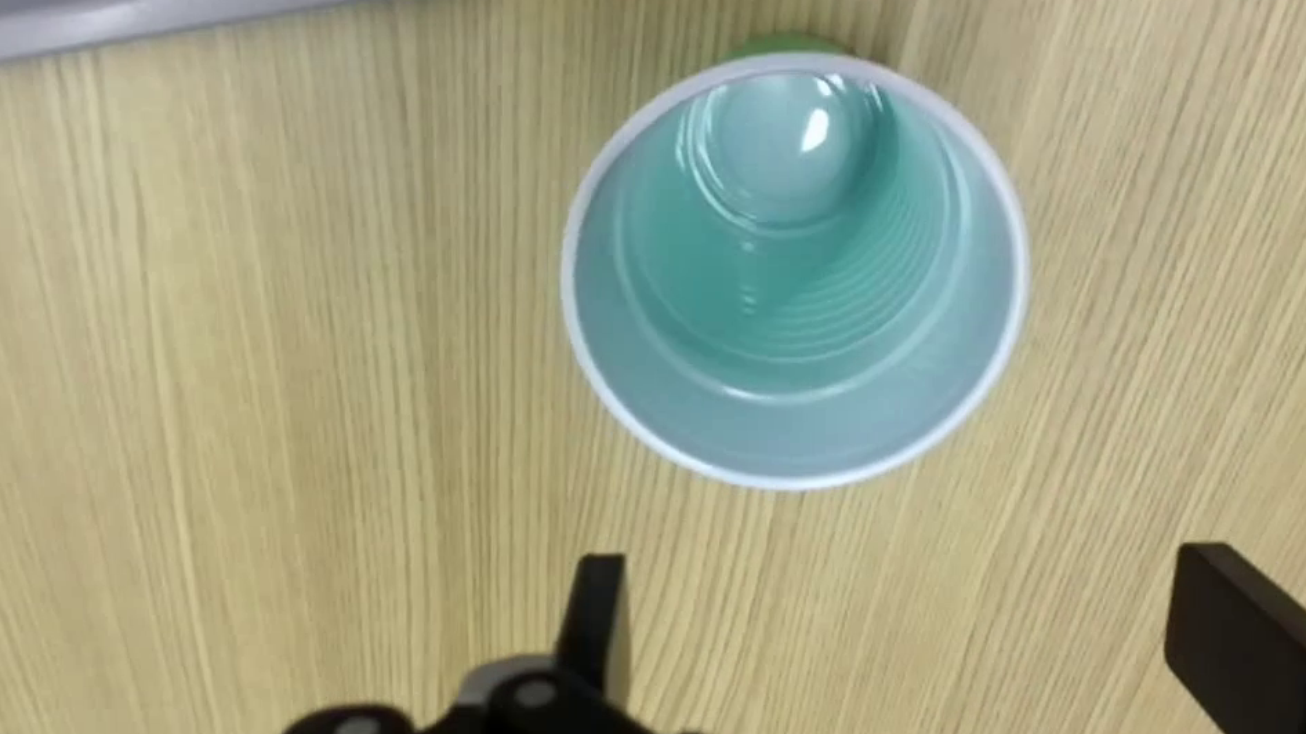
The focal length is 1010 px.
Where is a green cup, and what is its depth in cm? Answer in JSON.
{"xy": [795, 243], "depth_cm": 30.9}
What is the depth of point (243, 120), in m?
0.305
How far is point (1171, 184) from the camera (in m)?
0.301
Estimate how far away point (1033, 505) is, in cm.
36.7
